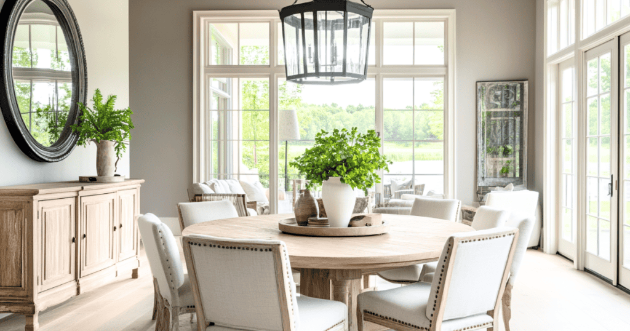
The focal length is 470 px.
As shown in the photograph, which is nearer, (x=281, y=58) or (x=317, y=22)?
(x=317, y=22)

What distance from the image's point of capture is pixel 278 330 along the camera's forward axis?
181 centimetres

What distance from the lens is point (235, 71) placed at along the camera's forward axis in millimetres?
6711

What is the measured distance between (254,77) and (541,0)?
3938mm

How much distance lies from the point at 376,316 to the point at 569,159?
4235 millimetres

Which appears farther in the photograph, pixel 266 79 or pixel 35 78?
pixel 266 79

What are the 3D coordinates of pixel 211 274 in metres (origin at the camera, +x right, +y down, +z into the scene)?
(-0.40, 0.42, 1.83)

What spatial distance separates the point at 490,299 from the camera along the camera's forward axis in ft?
6.92

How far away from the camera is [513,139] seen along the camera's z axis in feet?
20.8

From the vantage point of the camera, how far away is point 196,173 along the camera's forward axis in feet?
21.9

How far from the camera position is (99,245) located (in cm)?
392

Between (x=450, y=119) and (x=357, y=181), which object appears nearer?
(x=357, y=181)

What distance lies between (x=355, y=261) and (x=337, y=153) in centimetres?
78

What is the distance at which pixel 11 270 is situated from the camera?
10.2ft

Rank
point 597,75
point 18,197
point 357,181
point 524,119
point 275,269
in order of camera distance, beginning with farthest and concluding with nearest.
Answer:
point 524,119 → point 597,75 → point 18,197 → point 357,181 → point 275,269

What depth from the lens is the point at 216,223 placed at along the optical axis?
297 centimetres

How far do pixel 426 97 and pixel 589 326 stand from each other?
3.99m

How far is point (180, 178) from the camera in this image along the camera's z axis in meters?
6.71

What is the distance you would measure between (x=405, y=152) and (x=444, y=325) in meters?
4.77

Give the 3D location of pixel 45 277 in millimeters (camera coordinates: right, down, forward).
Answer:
(-1831, 758, 3219)

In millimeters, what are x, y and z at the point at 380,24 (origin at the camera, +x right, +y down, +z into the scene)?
(910, -1953, 6590)

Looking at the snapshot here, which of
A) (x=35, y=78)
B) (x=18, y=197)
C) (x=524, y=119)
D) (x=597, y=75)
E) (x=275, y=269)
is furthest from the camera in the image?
(x=524, y=119)

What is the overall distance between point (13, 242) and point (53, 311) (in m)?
0.75
